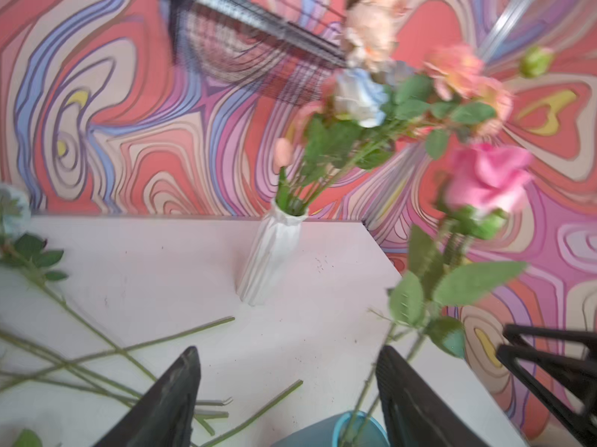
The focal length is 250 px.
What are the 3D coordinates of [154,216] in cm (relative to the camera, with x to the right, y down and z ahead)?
(-36.2, -1.7, 61.3)

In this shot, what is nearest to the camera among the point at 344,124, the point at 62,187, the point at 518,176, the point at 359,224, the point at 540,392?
the point at 518,176

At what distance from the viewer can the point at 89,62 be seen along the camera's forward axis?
1.335 feet

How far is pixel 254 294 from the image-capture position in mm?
520

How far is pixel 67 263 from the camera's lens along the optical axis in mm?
443

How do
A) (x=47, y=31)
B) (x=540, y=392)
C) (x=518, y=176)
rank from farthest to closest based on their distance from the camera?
1. (x=47, y=31)
2. (x=540, y=392)
3. (x=518, y=176)

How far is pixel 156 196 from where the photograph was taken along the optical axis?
1.997ft

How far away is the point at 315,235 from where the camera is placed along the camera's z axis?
81.2cm

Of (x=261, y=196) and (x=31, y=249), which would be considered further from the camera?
(x=261, y=196)

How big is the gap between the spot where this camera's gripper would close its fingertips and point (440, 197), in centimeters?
19.3

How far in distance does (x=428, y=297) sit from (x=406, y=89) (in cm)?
24.1

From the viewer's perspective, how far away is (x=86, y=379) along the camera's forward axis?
1.133 feet

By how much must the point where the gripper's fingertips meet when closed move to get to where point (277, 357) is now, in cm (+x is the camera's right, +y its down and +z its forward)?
(-3.7, 19.3, 38.9)

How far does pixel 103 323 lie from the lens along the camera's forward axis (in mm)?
403

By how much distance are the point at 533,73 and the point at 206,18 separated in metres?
0.494

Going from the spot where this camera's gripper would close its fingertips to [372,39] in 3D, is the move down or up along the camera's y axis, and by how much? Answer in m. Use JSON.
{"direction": "up", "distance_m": 0.258}

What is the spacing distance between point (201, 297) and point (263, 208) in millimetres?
346

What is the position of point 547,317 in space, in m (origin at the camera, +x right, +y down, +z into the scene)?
(0.566, 0.201, 0.599)

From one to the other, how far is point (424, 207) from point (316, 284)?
1.502ft

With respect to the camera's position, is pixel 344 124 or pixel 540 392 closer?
pixel 540 392

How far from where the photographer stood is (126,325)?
415mm

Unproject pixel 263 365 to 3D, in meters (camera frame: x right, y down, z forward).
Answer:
(-0.065, 0.247, 0.465)

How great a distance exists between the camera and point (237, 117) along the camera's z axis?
57.6cm

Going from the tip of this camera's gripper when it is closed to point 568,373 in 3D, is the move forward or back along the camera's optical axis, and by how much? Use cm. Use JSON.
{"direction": "forward", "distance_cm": 14.2}

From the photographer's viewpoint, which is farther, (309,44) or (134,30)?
(309,44)

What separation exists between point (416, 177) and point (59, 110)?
37.08 inches

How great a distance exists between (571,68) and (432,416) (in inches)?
33.22
